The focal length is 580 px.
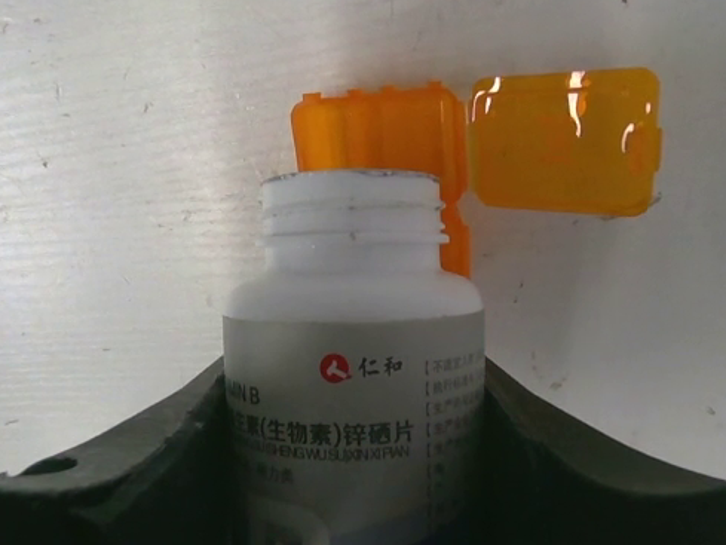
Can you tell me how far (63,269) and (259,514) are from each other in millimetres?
119

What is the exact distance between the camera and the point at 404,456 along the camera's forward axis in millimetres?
93

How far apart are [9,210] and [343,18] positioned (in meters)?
0.114

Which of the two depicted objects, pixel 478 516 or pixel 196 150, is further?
pixel 196 150

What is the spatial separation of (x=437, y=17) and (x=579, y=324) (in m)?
0.093

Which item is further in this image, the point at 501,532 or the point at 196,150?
the point at 196,150

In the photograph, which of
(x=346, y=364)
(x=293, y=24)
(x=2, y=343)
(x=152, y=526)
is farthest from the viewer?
(x=2, y=343)

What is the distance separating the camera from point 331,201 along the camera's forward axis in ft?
0.318

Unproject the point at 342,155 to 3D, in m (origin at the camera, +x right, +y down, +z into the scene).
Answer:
(-0.005, -0.027, 0.133)

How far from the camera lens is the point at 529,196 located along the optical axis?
12.6 cm

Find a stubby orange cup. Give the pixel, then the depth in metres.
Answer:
[377, 126], 0.131 metres

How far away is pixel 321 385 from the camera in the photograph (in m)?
0.091

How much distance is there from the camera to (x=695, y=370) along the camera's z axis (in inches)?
6.64

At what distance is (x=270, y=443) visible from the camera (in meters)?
0.094

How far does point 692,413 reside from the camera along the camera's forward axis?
0.173m

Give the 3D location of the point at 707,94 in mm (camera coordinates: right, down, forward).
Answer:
(86, -44, 143)

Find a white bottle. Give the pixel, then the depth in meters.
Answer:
[357,431], 0.091 meters

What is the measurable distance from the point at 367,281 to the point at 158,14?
10.3cm

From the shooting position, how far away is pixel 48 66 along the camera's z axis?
0.157 meters
